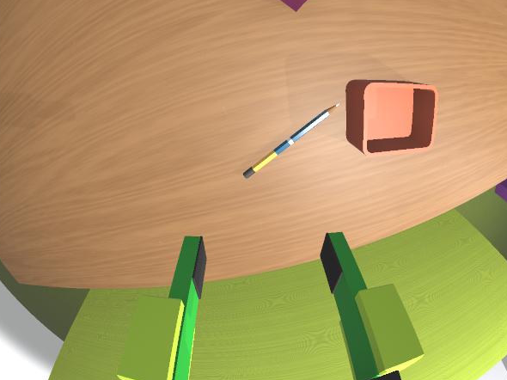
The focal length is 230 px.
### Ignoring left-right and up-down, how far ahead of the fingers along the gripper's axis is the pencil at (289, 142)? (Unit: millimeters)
146 mm.

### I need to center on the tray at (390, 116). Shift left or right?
Right.

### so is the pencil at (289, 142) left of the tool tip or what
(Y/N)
N.

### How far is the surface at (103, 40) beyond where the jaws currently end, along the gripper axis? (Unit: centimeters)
16.1 cm.

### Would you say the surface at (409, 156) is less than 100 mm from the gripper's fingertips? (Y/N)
N.

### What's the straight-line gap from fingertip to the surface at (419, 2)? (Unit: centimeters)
34.4 cm.

